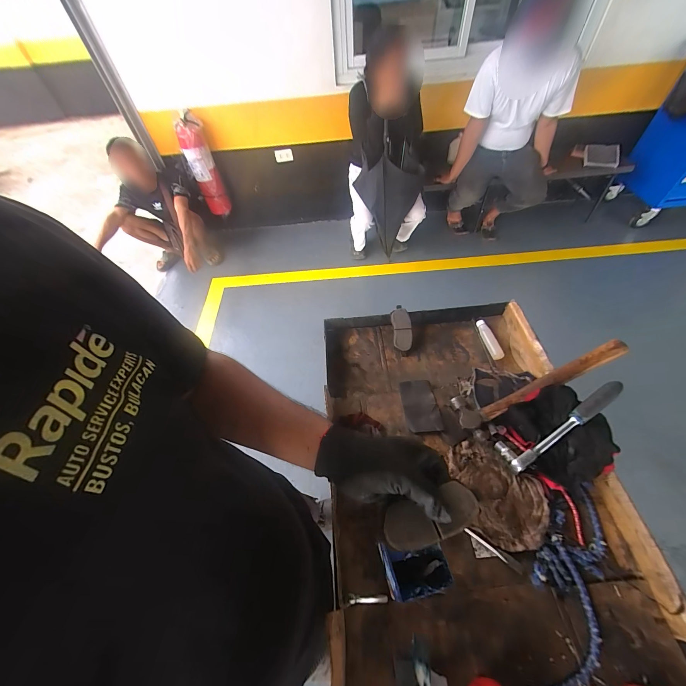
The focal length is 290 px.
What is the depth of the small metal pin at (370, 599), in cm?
42.3
